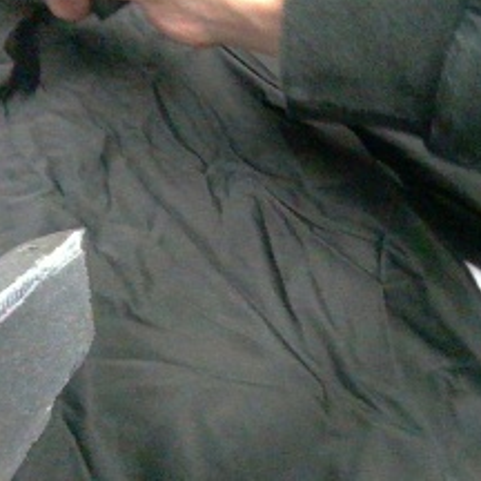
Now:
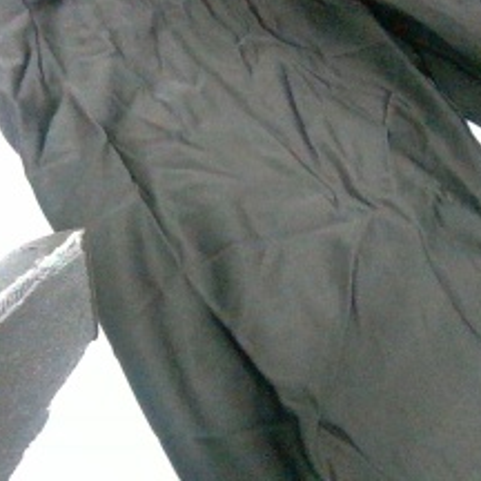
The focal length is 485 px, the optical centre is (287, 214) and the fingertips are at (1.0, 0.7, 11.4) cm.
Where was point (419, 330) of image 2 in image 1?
out of view
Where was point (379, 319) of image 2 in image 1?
out of view
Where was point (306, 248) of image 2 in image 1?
out of view
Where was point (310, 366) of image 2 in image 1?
out of view
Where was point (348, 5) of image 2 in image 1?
[331, 127]
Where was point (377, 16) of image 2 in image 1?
[364, 141]
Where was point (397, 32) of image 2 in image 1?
[387, 160]
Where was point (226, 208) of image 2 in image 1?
[181, 422]
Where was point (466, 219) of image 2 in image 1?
out of view
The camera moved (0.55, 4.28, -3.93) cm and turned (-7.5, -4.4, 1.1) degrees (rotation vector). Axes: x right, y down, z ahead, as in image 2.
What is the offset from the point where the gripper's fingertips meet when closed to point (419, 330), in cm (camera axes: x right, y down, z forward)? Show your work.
Match in image 1: out of view, so can't triangulate
Estimated depth: about 17.8 cm
Right of the camera = (x - centre x) * depth / focal length = (419 - 287) * 17.8 / 485 = 4.8 cm
Down from the camera = (y - centre y) * depth / focal length = (330 - 214) * 17.8 / 485 = 4.3 cm
Offset = (right, down, depth) - fingertips = (4.8, 4.3, 17.8) - (1.0, 0.7, 11.4) = (3.8, 3.6, 6.4) cm
If I closed now, would that point be between the fingertips? no
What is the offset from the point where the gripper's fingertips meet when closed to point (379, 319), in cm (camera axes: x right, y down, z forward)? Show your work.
Match in image 1: out of view, so can't triangulate
Estimated depth: about 17.4 cm
Right of the camera = (x - centre x) * depth / focal length = (379 - 287) * 17.4 / 485 = 3.3 cm
Down from the camera = (y - centre y) * depth / focal length = (319 - 214) * 17.4 / 485 = 3.8 cm
Offset = (right, down, depth) - fingertips = (3.3, 3.8, 17.4) - (1.0, 0.7, 11.4) = (2.3, 3.1, 6.0) cm
If I closed now, would that point be between the fingertips? no
